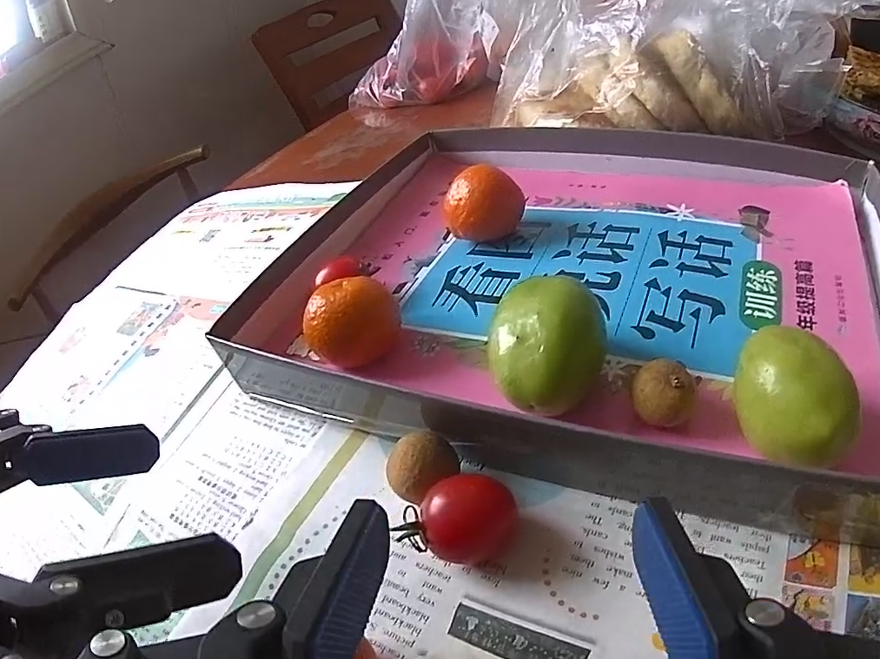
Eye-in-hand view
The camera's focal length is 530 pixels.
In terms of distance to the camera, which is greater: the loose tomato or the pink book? pink book
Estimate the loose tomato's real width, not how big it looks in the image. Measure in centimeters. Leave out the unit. 3.1
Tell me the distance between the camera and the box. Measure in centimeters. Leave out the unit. 13.8
